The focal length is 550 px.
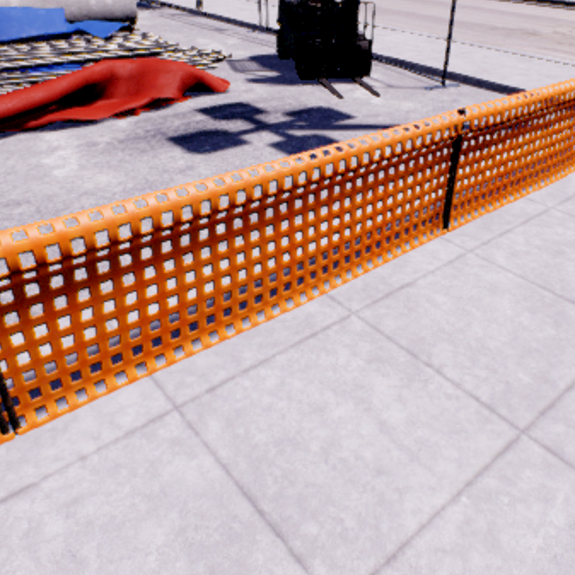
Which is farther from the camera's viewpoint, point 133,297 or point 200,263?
point 133,297

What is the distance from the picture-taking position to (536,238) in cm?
434

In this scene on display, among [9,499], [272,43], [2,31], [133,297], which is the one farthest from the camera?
[272,43]

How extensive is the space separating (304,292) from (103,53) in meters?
7.64

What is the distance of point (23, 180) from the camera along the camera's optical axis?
18.8 ft

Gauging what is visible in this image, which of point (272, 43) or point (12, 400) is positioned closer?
point (12, 400)

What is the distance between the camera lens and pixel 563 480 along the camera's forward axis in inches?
99.5

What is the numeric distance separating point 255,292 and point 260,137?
3.88 meters

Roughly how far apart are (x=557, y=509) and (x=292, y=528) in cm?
115

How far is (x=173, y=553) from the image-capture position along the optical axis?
235 cm

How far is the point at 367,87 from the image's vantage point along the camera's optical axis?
27.9ft

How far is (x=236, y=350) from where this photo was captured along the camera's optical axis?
10.9ft

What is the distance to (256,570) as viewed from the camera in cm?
228

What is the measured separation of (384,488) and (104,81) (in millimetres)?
7103

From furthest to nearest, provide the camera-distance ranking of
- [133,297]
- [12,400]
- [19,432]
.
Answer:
[133,297] → [12,400] → [19,432]

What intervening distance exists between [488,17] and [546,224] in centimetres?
1583

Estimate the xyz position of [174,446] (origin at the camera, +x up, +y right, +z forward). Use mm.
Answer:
(-737, -522, 2774)

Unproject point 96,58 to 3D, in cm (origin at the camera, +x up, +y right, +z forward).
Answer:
(388, -318, 912)

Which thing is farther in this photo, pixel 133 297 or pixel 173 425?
pixel 133 297

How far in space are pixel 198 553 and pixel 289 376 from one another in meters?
1.03

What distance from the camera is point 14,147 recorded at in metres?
6.48

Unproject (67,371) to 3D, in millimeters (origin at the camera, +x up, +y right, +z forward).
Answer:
(-396, -1084, 2911)

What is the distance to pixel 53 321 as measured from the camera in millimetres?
2730
